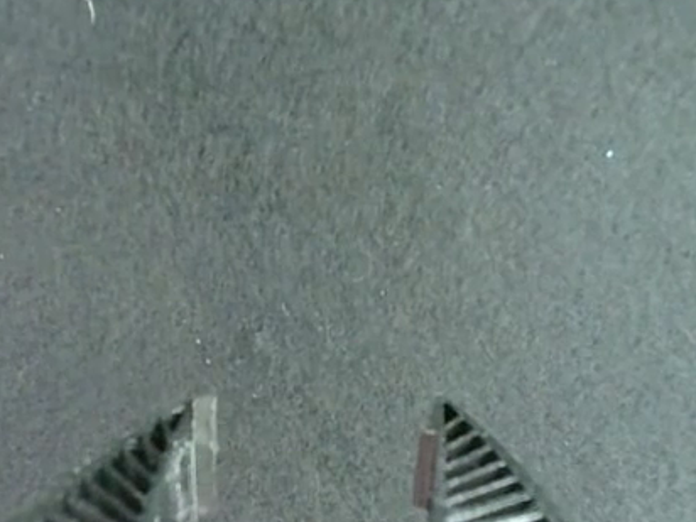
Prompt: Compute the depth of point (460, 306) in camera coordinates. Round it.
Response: 0.21 meters.

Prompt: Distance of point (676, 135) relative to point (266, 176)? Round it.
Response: 0.11 meters.

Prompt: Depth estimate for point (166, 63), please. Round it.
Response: 0.20 meters.

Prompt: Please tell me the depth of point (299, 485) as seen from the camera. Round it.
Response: 0.21 meters.

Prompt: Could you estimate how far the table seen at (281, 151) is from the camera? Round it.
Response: 0.20 meters.

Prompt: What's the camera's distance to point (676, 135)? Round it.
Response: 0.21 meters.

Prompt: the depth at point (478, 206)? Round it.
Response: 0.21 meters.

